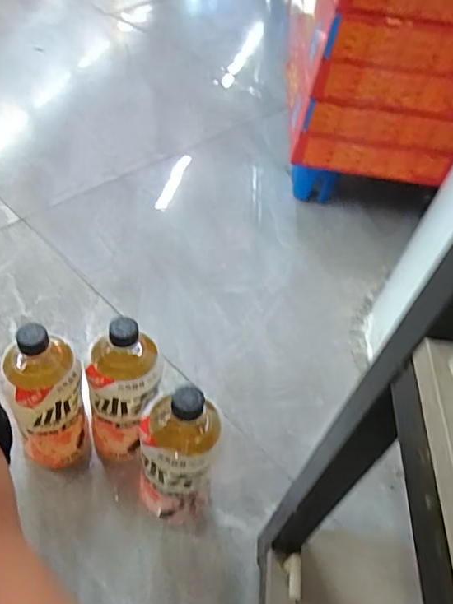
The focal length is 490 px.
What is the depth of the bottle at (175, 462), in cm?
51.7
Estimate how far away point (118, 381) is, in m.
0.53
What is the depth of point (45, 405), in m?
0.52
